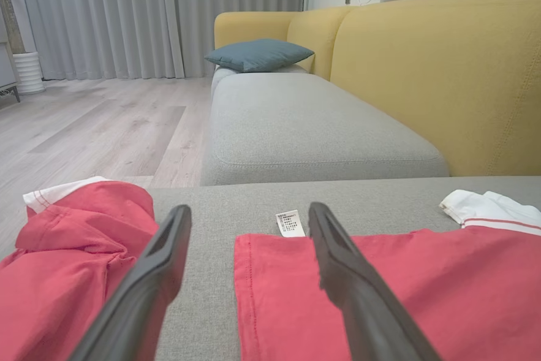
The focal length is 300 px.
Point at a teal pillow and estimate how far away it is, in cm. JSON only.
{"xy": [263, 55], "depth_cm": 162.9}
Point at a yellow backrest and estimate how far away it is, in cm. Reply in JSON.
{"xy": [500, 68], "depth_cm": 58.2}
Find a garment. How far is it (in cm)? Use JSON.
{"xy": [516, 291], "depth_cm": 25.4}
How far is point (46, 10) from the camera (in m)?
3.187
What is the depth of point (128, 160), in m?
1.467
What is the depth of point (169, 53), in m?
3.483
